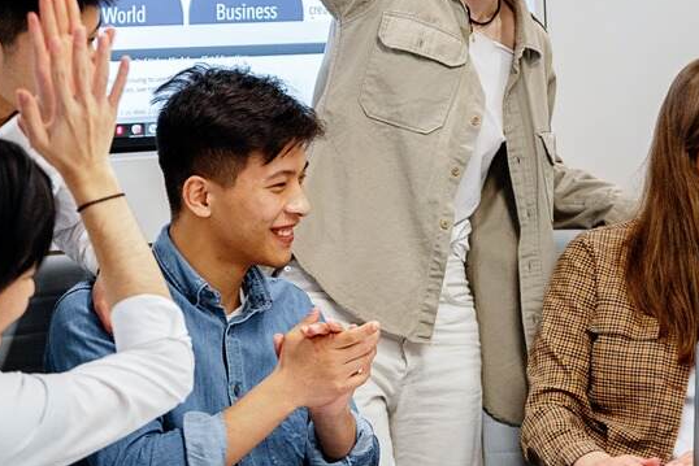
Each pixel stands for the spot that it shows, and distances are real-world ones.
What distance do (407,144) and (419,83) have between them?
11cm

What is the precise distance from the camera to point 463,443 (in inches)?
128

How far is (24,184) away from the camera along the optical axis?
1.90 metres

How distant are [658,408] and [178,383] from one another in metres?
1.18

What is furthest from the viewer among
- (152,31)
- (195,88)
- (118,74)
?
(152,31)

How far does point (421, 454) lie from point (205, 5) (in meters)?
1.18

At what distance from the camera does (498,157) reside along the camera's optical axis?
3347mm

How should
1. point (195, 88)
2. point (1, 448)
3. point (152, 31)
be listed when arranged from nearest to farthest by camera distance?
point (1, 448), point (195, 88), point (152, 31)

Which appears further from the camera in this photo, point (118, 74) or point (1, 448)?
point (118, 74)

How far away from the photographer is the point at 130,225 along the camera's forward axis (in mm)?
2145

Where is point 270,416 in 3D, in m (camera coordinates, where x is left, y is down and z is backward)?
(0.10, 0.25, -2.45)

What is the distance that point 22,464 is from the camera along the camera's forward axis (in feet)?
6.24

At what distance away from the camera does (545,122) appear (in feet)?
11.0

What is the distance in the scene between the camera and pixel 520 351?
3.29 m

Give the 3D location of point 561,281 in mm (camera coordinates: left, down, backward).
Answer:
(-374, 85, -3157)

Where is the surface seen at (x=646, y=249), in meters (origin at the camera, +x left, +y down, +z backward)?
(-0.52, 0.03, -3.10)

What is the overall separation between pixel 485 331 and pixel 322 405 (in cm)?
81

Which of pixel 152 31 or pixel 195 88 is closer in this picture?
pixel 195 88

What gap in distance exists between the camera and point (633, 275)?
310cm

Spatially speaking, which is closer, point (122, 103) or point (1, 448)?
point (1, 448)

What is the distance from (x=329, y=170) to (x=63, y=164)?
3.83ft

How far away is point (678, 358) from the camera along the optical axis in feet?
9.92

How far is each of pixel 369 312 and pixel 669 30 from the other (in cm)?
126
